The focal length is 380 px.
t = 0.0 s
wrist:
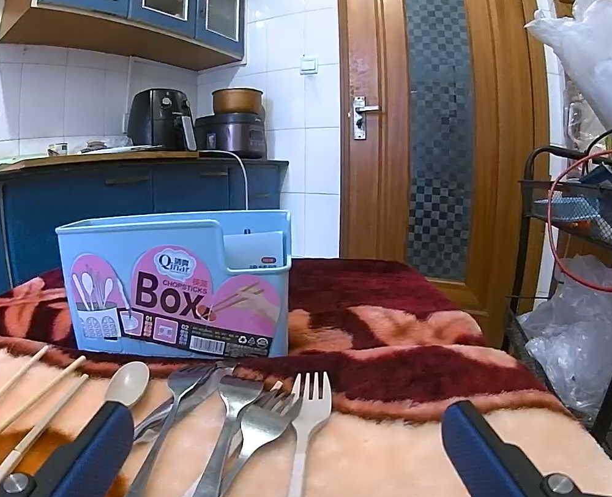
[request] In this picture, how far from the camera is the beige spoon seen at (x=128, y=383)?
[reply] 20.6 cm
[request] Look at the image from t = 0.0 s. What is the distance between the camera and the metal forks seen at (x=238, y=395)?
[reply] 19.5 cm
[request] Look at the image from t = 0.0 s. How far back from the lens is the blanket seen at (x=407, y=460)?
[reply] 16.1 cm
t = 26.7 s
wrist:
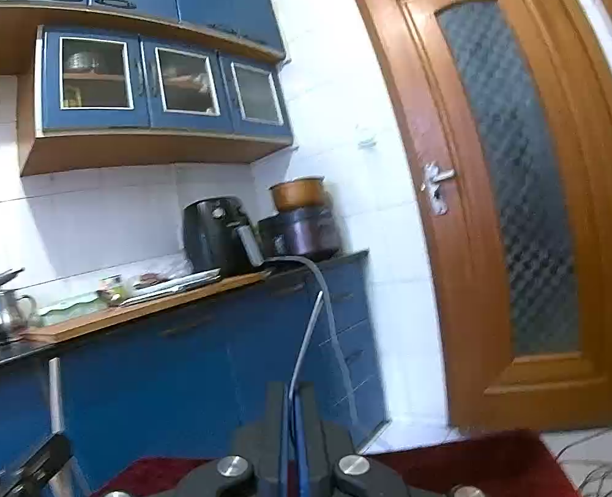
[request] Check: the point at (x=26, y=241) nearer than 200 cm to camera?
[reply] yes
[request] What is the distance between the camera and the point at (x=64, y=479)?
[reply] 15.8 cm
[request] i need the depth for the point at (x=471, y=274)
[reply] 120.4 cm
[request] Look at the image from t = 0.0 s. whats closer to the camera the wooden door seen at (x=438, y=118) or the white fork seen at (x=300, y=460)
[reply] the white fork
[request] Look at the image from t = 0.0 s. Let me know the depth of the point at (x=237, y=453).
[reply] 16.3 cm
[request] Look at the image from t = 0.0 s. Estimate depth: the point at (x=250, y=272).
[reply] 26.3 cm
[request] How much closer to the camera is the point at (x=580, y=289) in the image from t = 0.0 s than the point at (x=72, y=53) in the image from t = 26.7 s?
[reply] 51.7 cm
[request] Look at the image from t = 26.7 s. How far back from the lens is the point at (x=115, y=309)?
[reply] 91.0 cm
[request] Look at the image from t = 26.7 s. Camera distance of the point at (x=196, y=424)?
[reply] 81.1 cm
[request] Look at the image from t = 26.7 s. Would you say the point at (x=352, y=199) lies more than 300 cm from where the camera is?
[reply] no
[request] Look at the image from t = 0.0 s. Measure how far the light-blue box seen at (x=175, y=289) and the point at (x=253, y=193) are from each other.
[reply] 128.3 cm
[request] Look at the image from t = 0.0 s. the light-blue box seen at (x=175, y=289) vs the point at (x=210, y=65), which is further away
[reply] the point at (x=210, y=65)
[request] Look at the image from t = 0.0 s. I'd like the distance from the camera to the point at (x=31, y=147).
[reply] 104.5 cm
